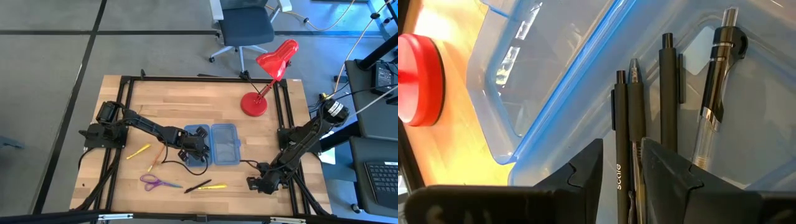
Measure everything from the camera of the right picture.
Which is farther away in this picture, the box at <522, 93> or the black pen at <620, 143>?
box
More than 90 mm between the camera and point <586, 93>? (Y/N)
Y.
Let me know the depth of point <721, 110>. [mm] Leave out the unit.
103
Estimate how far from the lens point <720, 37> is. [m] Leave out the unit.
0.099
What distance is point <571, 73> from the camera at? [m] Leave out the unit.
0.164
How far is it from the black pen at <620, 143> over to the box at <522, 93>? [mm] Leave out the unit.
118
